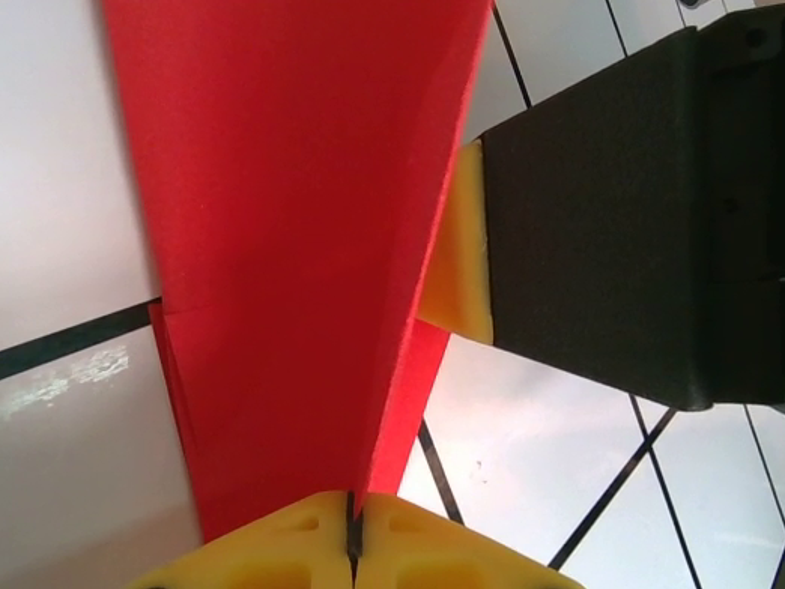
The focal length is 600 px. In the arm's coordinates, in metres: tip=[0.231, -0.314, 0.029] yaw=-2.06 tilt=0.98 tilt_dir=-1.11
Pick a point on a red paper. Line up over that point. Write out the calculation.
Red paper: pixel (293, 74)
Where the gripper would land: (278, 516)
Offset right in the image: about -0.010 m (as if seen from straight overhead; perspective puts the point's pixel right of the landing spot)
Offset up in the image: about 0.081 m
Image right, in the arm's axes = (cos(yaw), sin(yaw)) = (cos(-2.06), sin(-2.06)) = (-0.470, -0.883)
Image up, in the arm's axes = (-sin(yaw), cos(yaw)) = (0.883, -0.470)
Move = offset right * image right + offset up * image up = -0.010 * (-0.470, -0.883) + 0.081 * (0.883, -0.470) = (0.076, -0.029) m
Goal = tip + move = (0.231, -0.314) + (0.076, -0.029) = (0.307, -0.343) m
Distance to move = sqrt(0.076^2 + (-0.029)^2) = 0.081 m
Lined up before moving (within 0.02 m)? 0.081 >= 0.02, so no
